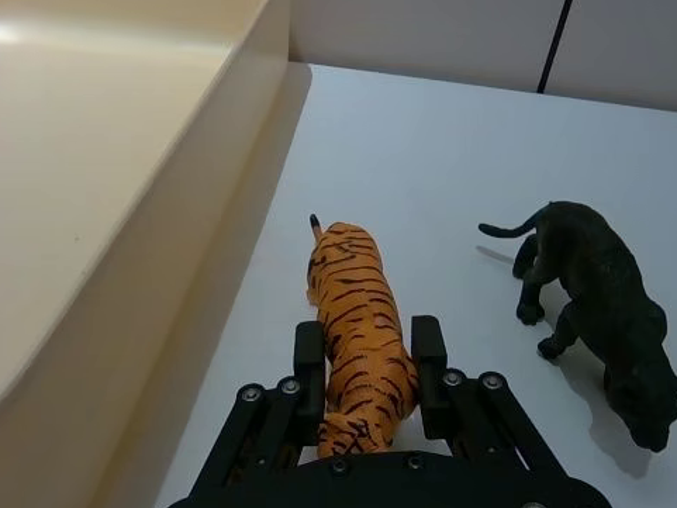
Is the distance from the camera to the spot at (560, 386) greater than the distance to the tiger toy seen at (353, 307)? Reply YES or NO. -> YES.
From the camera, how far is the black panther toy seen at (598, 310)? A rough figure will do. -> 18 cm.
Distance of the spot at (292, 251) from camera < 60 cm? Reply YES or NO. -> YES.
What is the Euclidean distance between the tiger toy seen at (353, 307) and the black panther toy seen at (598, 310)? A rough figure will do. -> 8 cm.
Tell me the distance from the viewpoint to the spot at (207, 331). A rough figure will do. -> 23 cm.
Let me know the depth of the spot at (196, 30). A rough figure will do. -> 35 cm.
